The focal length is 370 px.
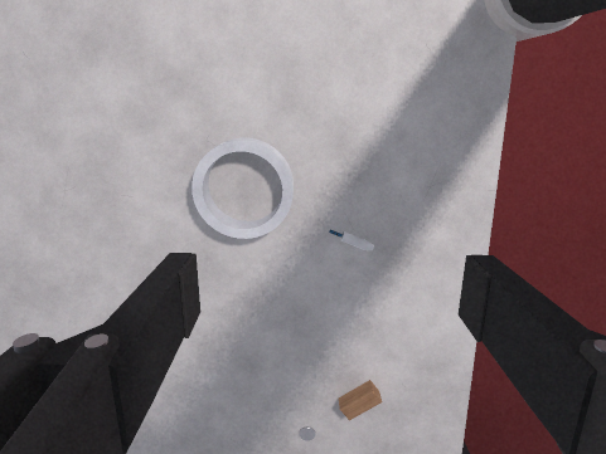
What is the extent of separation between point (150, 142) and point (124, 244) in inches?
4.52

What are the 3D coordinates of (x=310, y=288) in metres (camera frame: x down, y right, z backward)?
(0.066, 0.008, -0.409)

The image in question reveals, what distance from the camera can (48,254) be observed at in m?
0.39

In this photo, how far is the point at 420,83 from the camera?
1.103 ft

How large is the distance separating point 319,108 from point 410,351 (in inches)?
11.42

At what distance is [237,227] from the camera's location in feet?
1.19

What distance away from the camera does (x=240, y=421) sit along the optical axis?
18.55 inches

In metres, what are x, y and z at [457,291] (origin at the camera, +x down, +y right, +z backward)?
(0.068, 0.167, -0.410)

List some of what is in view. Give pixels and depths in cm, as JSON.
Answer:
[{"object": "plug", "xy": [354, 240], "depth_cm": 37.9}, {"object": "block", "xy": [359, 400], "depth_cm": 43.6}, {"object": "coin", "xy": [306, 433], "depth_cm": 47.5}]

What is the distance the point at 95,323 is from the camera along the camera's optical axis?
1.389 feet

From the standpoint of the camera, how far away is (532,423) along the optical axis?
65.41 inches

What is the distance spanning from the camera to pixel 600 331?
1.51 metres

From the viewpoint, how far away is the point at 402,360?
44.1cm
